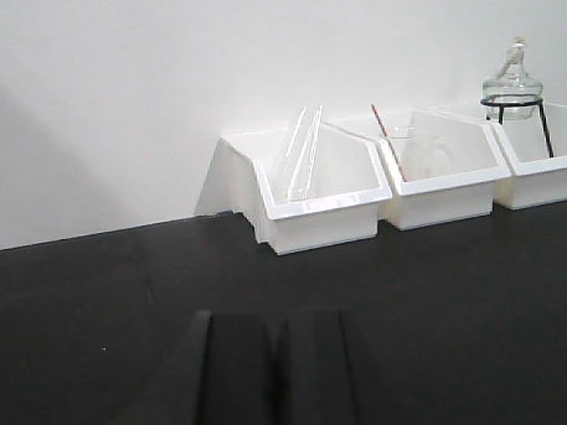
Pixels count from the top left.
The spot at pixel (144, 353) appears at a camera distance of 52 centimeters.
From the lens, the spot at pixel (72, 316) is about 60 centimeters away.
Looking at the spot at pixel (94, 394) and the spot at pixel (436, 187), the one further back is the spot at pixel (436, 187).
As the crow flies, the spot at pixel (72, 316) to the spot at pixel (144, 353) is 12 centimeters.
